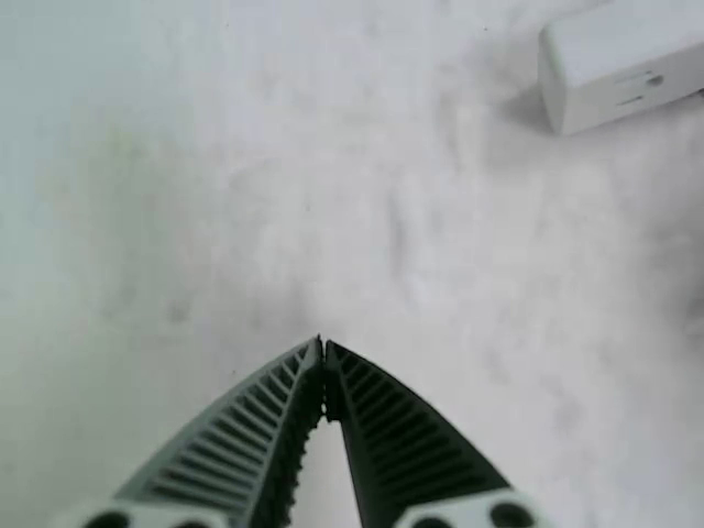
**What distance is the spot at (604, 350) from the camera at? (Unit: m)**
About 0.139 m.

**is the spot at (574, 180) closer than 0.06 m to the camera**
No.

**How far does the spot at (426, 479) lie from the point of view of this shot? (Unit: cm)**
8.3 cm, roughly.

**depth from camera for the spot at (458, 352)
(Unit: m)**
I'd estimate 0.148 m.

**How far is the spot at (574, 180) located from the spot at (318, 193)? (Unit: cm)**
I'd say 7.7 cm.

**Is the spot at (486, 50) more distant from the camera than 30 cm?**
No.

